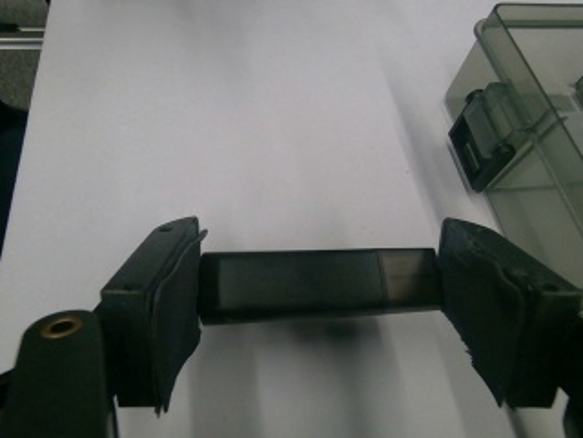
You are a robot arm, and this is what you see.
What is the depth value of the surface at (478, 296)? Round it. 0.08 meters
In this picture, how far from the camera is the surface at (210, 283)? Round it. 0.08 meters
Give me the range from the camera to the surface at (554, 174). Round it. 0.11 meters
how far away is the surface at (478, 296) from the surface at (554, 174)
Round it. 0.06 meters
Ranking the surface at (521, 28) and the surface at (427, 252) by distance from the camera, which comes out farther? the surface at (521, 28)
Q: distance between the surface at (521, 28) and the surface at (210, 283)? Round it. 0.14 meters
Using depth, how far is the surface at (228, 395) from the surface at (427, 252)? Round it. 0.07 meters
distance camera the surface at (68, 287)
Round it. 0.12 meters
